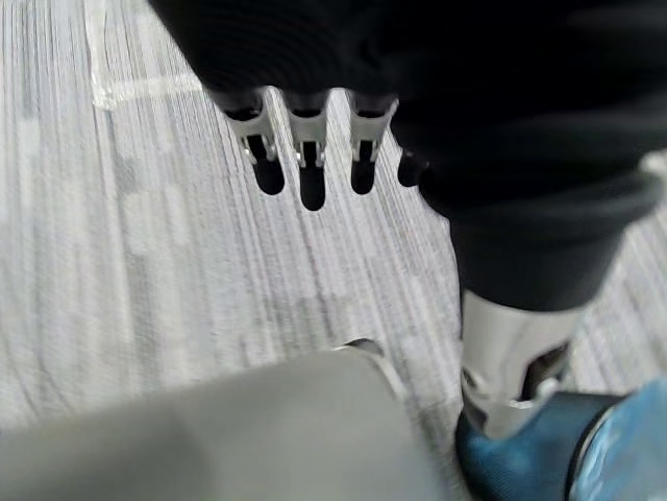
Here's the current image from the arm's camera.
The distance from the camera to pixel (203, 335) comes out to 18.2 inches.
Pixel (65, 305) lies at roughly 17.7 inches from the camera.
The camera sees pixel (388, 63) at a depth of 2.2 inches.
Pixel (203, 335) and pixel (623, 342) are 27.4 inches apart.
Of the pair pixel (304, 241) and pixel (154, 484), the one farther out is pixel (304, 241).
Along the camera's viewing axis, pixel (623, 342) is 21.4 inches out.
Pixel (159, 199) appears at a camera distance of 19.9 inches.
